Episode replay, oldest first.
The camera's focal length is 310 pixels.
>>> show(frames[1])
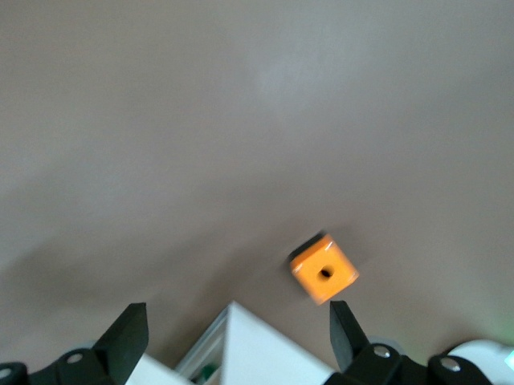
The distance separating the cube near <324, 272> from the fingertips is 0.369 m.
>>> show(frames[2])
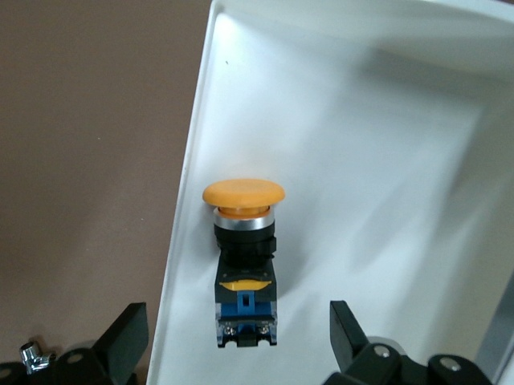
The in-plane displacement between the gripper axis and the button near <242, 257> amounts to 0.002 m right and 0.027 m up.
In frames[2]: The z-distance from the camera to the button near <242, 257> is 0.160 m.
